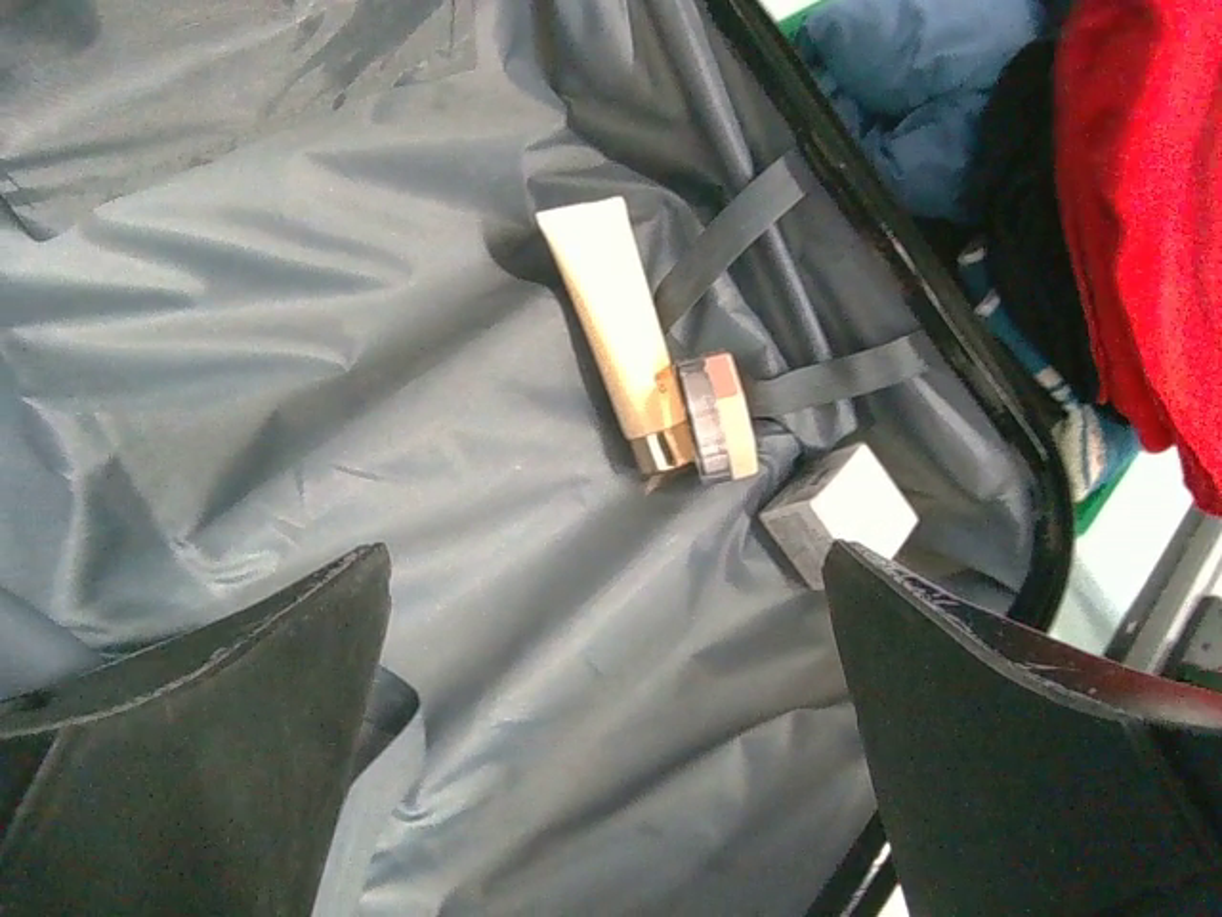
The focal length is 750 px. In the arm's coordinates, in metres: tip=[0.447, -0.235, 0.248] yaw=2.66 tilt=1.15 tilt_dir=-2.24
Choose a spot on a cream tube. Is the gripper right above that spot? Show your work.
Cream tube: at (608, 325)
Where the gripper would land: (437, 597)
Error right in the image ≈ 0.074 m
Error up in the image ≈ 0.135 m
Image right, in the arm's axes = (cos(yaw), sin(yaw)) = (cos(2.66), sin(2.66)) = (-0.886, 0.463)
Image up, in the arm's axes = (-sin(yaw), cos(yaw)) = (-0.463, -0.886)
Move = error right × image right + error up × image up = 0.074 × (-0.886, 0.463) + 0.135 × (-0.463, -0.886) = (-0.128, -0.085) m
Goal = tip + move = (0.447, -0.235) + (-0.128, -0.085) = (0.319, -0.320) m
Length of the move = √((-0.128)² + (-0.085)²) = 0.154 m
Lined up (within 0.02 m)? 0.154 ≥ 0.02, so no
